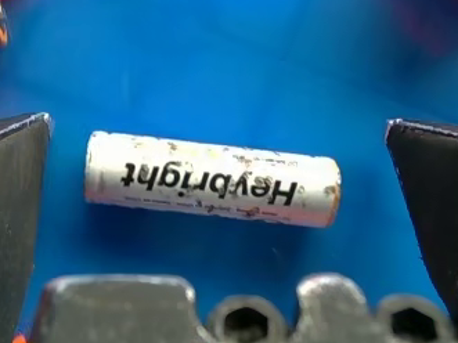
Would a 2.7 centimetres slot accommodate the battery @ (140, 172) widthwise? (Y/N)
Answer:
Y
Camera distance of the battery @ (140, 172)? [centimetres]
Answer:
10.5 centimetres
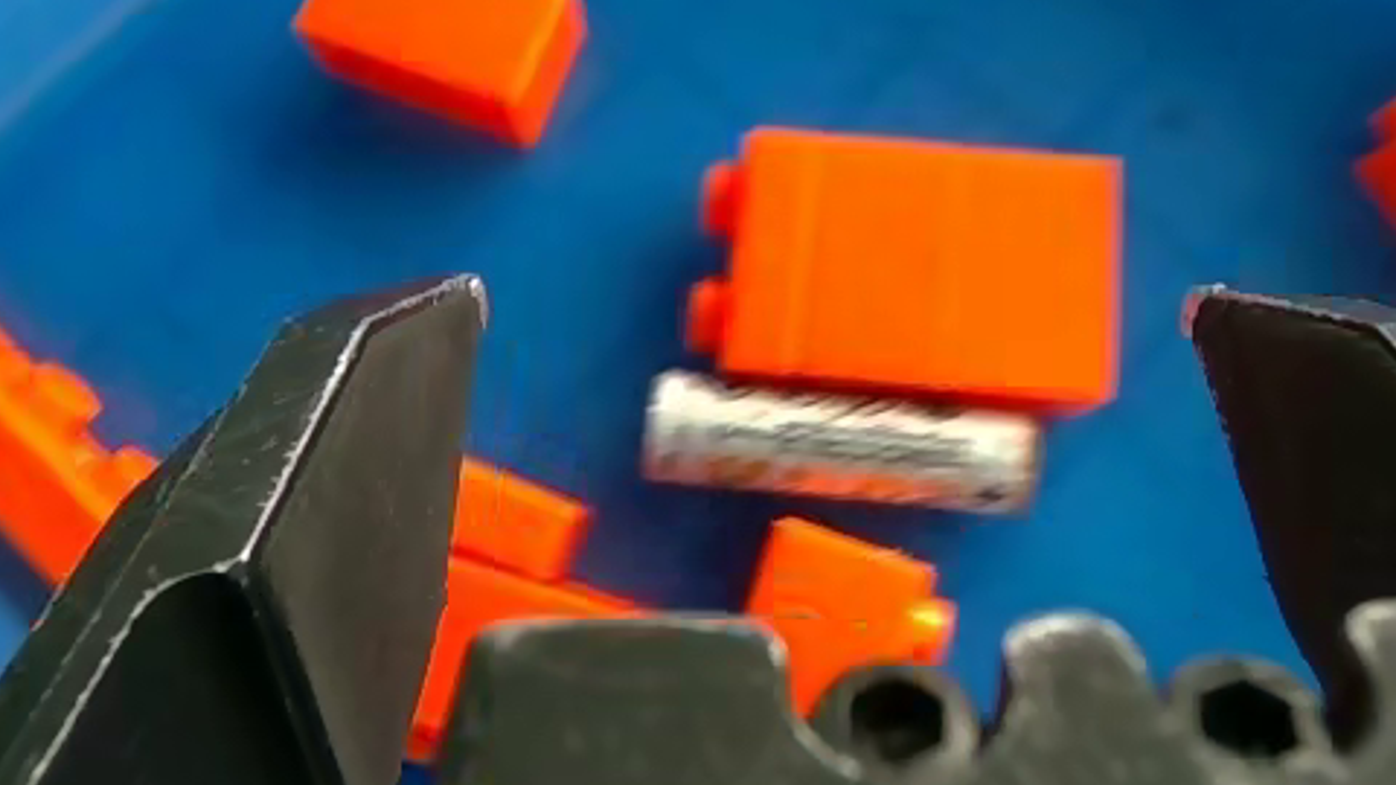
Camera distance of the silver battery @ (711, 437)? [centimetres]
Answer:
14.3 centimetres
